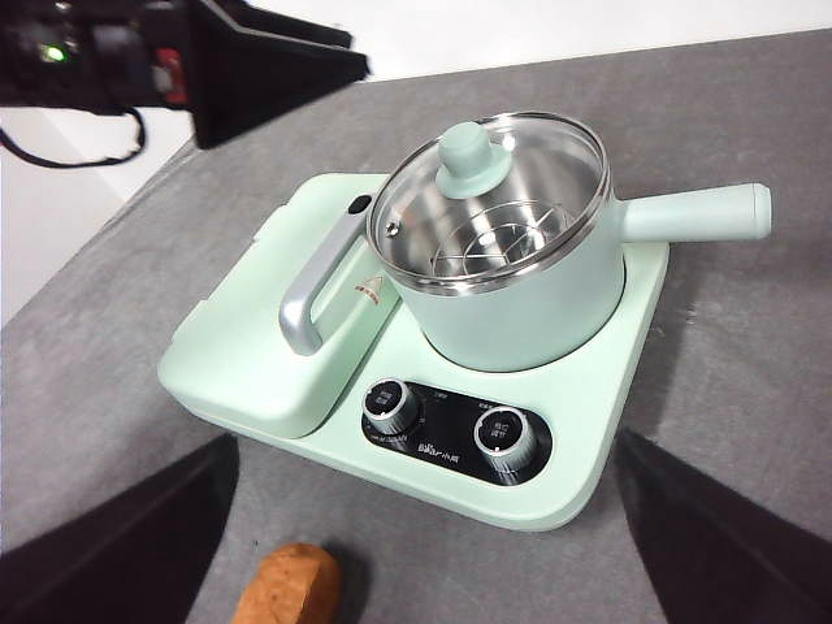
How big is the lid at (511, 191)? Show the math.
True span ~ 15.4 cm
Endpoints: (377, 252), (603, 150)
Apparent span = sqrt((603 - 377)**2 + (252 - 150)**2) = 248 px
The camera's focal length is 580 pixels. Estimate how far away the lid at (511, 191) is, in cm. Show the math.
Depth = focal length * true span / apparent span = 580 * 15.4 / 248 = 36.0 cm
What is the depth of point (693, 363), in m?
0.403
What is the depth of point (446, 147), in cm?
34.3
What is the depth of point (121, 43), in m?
0.264
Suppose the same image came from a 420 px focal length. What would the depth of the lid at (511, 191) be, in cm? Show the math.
Depth = focal length * true span / apparent span = 420 * 15.4 / 248 = 26.1 cm
